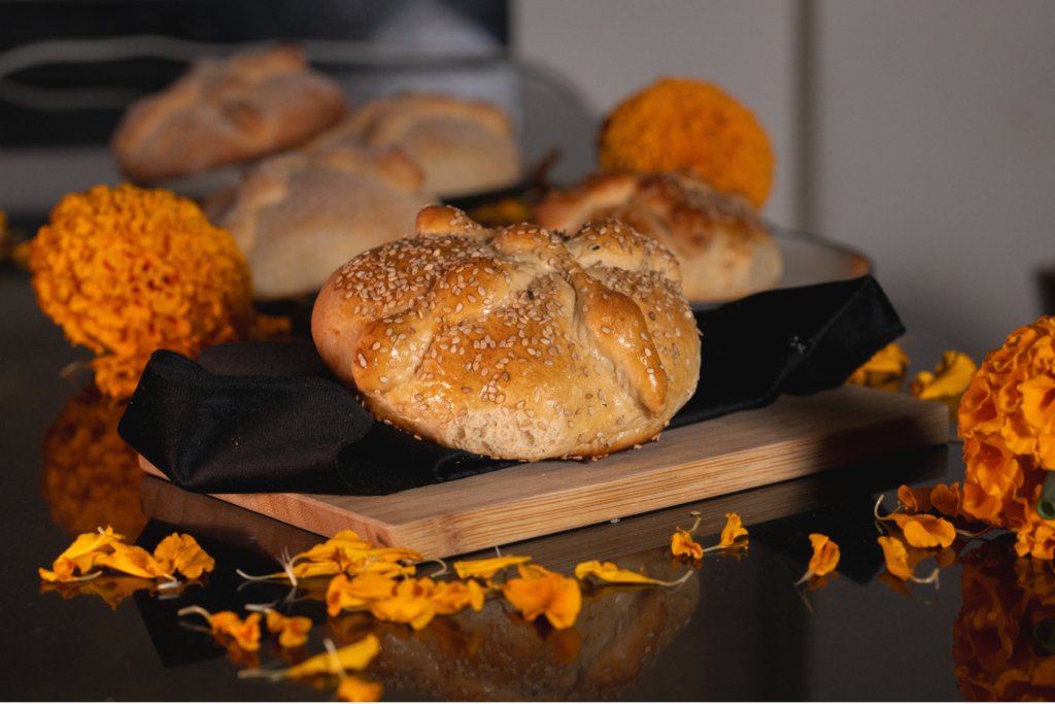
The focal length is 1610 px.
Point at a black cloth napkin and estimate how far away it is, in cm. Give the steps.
Location: (370, 456)
Edge pixels: (133, 445), (904, 329)
Size in pixels = √((904 − 133)² + (445 − 329)²) = 780 px
True size ≈ 24.2 cm
Depth = focal length × true size / size in pixels = 1610 × 24.2 / 780 = 50.0 cm
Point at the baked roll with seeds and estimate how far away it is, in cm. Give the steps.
Location: (514, 336)
Edge pixels: (311, 320), (698, 352)
Size in pixels = √((698 − 311)² + (352 − 320)²) = 388 px
True size ≈ 12.0 cm
Depth = focal length × true size / size in pixels = 1610 × 12.0 / 388 = 49.8 cm
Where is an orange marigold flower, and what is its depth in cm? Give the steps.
Location: (139, 278)
Edge pixels: (32, 249), (253, 314)
Size in pixels = √((253 − 32)² + (314 − 249)²) = 230 px
True size ≈ 8.8 cm
Depth = focal length × true size / size in pixels = 1610 × 8.8 / 230 = 61.6 cm
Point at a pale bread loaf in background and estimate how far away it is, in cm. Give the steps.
Location: (680, 226)
Edge pixels: (550, 192), (782, 266)
Size in pixels = √((782 − 550)² + (266 − 192)²) = 244 px
True size ≈ 10.3 cm
Depth = focal length × true size / size in pixels = 1610 × 10.3 / 244 = 68.0 cm
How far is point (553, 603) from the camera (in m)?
0.43
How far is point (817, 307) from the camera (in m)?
0.58
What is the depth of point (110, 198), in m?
0.62
